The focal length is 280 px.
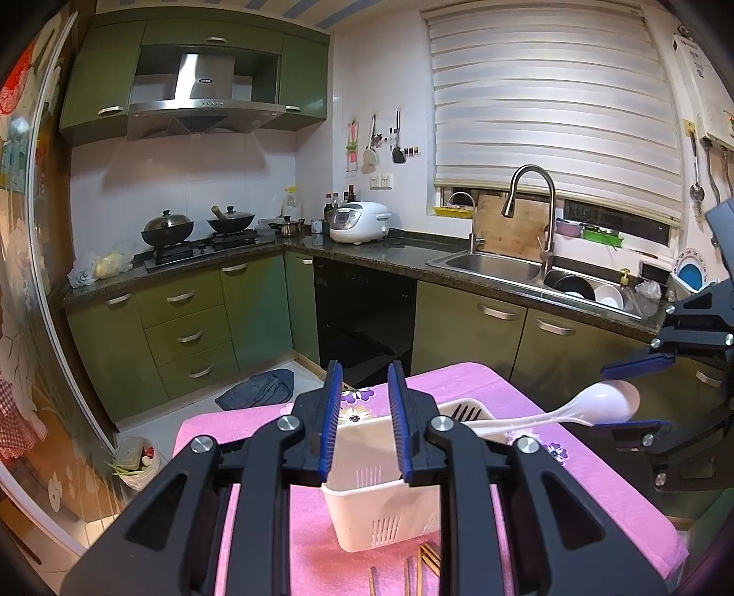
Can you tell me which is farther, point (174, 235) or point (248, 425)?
point (174, 235)

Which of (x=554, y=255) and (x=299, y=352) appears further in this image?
(x=299, y=352)

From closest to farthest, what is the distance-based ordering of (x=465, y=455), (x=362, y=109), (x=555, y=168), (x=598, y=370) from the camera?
(x=465, y=455)
(x=598, y=370)
(x=555, y=168)
(x=362, y=109)

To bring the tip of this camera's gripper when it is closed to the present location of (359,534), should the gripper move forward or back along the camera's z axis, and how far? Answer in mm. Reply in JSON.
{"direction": "forward", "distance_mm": 52}

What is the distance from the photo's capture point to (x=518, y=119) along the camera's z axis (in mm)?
1047

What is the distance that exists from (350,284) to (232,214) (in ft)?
2.863

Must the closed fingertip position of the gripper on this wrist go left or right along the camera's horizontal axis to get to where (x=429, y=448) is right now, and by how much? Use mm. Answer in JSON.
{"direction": "right", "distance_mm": 19}

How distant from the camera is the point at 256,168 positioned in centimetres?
182.6

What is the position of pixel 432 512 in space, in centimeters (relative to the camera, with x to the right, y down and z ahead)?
(6.1, 18.6, 19.3)

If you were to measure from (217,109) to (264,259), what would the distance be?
2.988 ft

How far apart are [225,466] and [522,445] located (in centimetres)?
8.6

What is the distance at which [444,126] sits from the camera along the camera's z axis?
134.2 centimetres

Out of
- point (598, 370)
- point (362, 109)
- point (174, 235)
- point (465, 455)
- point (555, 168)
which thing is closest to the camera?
point (465, 455)

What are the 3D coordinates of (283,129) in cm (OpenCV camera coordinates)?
(-63.5, -134.9, 186.3)

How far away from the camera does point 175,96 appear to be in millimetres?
1009

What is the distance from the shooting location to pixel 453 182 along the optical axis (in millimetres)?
1401

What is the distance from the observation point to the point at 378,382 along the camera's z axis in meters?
1.309

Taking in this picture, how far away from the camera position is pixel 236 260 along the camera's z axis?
136.5 cm

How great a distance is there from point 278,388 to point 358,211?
109.3cm

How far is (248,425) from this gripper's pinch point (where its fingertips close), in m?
0.355

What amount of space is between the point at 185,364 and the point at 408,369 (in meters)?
1.147

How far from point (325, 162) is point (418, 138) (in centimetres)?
71.3

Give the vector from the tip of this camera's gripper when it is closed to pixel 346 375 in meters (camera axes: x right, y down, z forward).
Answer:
(-0.094, 0.364, 1.352)

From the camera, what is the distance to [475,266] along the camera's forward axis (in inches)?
41.47

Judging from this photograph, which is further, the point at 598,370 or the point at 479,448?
the point at 598,370

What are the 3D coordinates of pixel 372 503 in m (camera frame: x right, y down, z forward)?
(0.006, 0.138, 0.158)

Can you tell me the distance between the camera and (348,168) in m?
1.814
